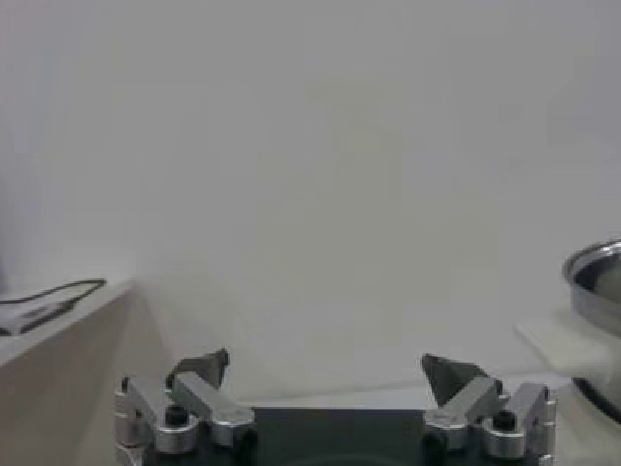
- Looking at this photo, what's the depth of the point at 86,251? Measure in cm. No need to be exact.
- 72 centimetres
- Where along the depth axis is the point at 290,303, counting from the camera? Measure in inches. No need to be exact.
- 28 inches
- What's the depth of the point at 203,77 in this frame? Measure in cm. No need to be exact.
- 68 centimetres
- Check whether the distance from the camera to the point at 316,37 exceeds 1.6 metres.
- No
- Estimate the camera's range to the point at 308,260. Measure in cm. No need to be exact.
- 69 centimetres
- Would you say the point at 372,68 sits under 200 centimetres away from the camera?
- Yes
